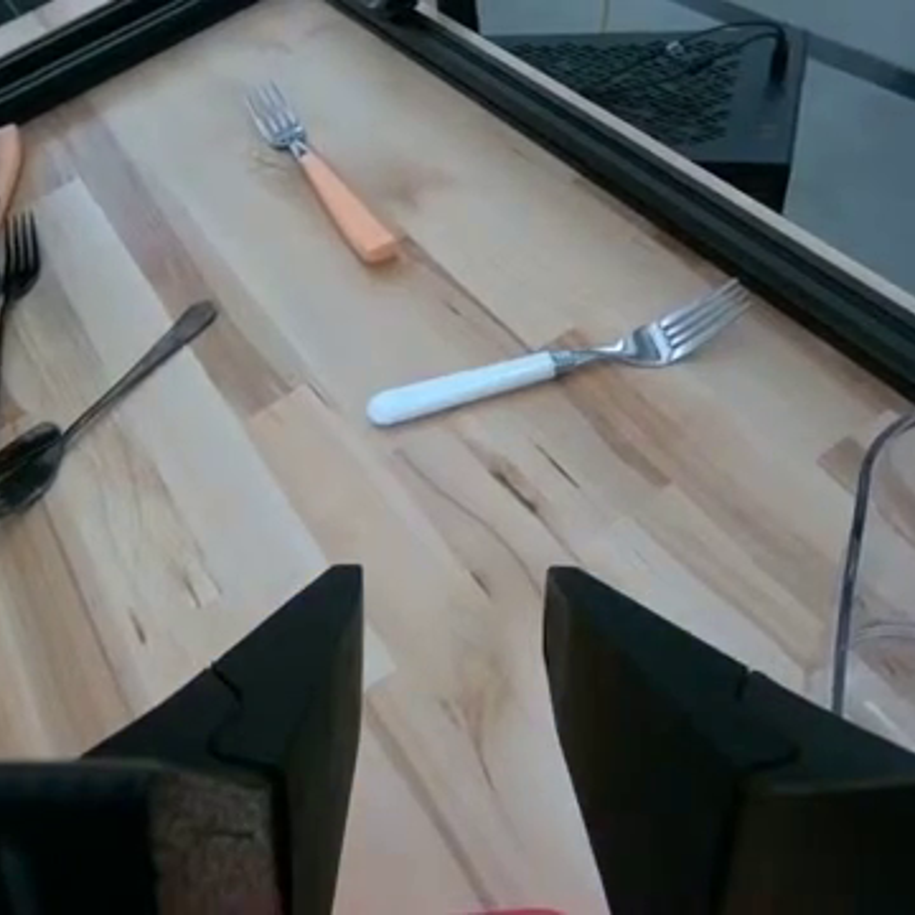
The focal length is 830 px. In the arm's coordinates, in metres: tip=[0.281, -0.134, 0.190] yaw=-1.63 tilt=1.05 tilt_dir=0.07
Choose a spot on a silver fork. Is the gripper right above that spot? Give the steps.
Silver fork: pixel (674, 334)
Spot straight below the gripper: (545, 904)
Offset right in the picture ≈ 0.086 m
Offset up in the picture ≈ 0.222 m
Picture right, in the arm's axes = (cos(yaw), sin(yaw)) = (cos(-1.63), sin(-1.63)) = (-0.059, -0.998)
Picture up, in the arm's axes = (-sin(yaw), cos(yaw)) = (0.998, -0.059)
Move = offset right × picture right + offset up × picture up = 0.086 × (-0.059, -0.998) + 0.222 × (0.998, -0.059) = (0.216, -0.099) m
Target = tip + move = (0.281, -0.134) + (0.216, -0.099) = (0.497, -0.233) m
Distance to move = √(0.216² + (-0.099)²) = 0.238 m
Lined up (within 0.02 m)? 0.238 ≥ 0.02, so no
